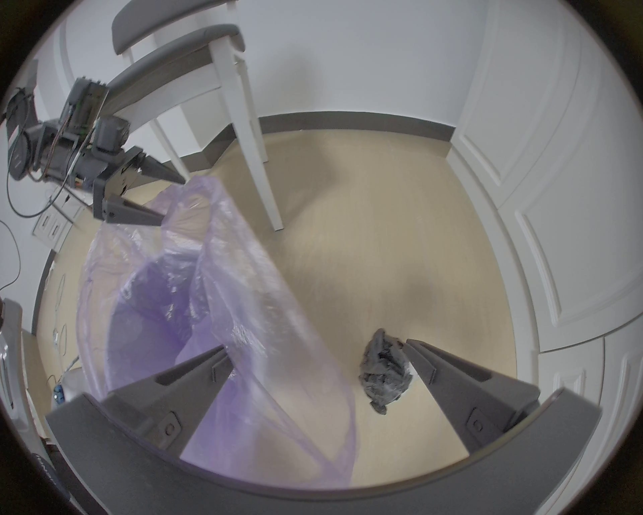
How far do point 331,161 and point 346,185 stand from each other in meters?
0.15

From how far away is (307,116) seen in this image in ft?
2.25

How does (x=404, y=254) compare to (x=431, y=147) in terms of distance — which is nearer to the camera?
(x=404, y=254)

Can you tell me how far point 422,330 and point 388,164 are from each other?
57.6 centimetres

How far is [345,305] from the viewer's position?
360 millimetres

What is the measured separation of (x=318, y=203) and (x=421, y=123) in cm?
71.7

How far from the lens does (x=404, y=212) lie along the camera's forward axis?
47.2cm

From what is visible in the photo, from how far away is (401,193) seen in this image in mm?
509

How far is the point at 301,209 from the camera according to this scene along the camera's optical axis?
49.2cm

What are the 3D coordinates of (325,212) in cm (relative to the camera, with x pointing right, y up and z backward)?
(1.2, 13.0, -48.4)

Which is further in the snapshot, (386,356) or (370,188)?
(370,188)

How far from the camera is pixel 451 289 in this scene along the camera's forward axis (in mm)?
358

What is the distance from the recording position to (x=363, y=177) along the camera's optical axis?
21.70 inches

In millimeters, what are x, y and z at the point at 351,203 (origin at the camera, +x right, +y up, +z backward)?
(90, 159, -494)

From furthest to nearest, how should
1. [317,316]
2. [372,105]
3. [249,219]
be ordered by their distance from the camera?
[372,105] → [249,219] → [317,316]

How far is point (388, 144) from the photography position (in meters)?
0.66

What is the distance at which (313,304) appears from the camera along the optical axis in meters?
0.37

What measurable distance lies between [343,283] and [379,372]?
21.6 centimetres

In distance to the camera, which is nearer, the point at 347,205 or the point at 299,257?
the point at 299,257

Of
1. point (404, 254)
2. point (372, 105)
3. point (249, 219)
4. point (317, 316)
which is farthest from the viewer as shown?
point (372, 105)

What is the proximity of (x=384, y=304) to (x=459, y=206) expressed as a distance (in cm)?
45.1

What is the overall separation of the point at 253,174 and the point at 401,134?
2.674 feet

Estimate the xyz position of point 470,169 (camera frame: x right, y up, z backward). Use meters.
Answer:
(0.545, 0.325, -0.468)
